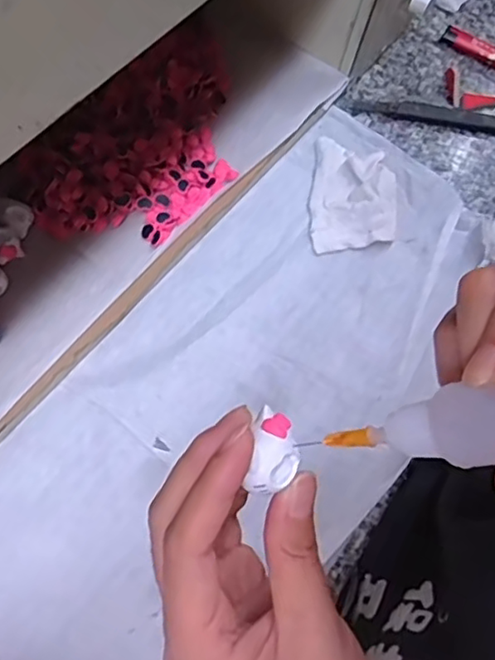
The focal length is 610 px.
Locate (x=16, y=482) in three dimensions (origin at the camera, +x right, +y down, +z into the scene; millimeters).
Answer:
(-132, 87, 365)

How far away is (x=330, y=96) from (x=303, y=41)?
5.0cm

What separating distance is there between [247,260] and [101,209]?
0.106 metres

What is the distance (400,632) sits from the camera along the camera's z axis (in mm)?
332

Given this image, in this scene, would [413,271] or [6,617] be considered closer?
[6,617]

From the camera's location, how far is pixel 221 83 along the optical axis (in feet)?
1.494

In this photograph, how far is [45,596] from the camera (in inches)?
13.62

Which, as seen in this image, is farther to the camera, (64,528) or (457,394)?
(64,528)

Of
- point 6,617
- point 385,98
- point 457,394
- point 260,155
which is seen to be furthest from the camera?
point 385,98

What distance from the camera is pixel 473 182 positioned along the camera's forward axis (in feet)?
1.585

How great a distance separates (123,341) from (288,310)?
0.370ft

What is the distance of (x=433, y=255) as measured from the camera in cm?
45.5

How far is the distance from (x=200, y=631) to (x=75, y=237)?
283mm

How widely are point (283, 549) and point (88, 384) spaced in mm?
220

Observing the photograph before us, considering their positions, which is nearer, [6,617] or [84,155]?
[6,617]

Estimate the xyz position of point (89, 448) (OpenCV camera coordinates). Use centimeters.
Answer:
(-9.4, 6.9, 37.6)

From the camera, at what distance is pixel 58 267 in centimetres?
39.6

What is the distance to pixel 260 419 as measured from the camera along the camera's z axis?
0.209 metres

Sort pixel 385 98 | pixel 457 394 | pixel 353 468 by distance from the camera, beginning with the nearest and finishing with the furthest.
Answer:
1. pixel 457 394
2. pixel 353 468
3. pixel 385 98

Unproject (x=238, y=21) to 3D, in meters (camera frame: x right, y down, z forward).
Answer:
(-0.007, -0.244, 0.466)

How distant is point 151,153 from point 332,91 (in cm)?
15.9

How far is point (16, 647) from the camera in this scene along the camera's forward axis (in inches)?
13.24

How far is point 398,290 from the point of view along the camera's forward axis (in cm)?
43.7
